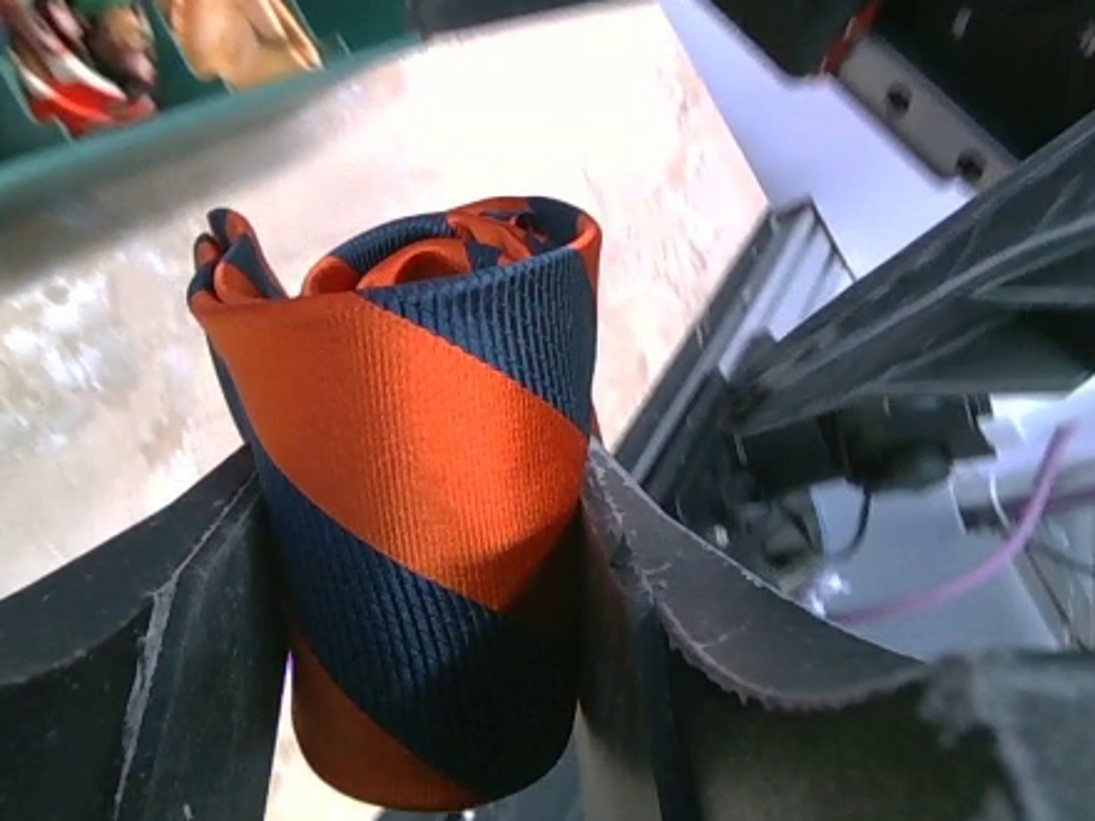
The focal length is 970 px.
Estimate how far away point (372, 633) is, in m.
0.107
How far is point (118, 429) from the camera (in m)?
0.322
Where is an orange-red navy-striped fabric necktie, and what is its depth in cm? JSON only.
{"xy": [409, 399], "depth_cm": 10.2}
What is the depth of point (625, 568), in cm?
8.9
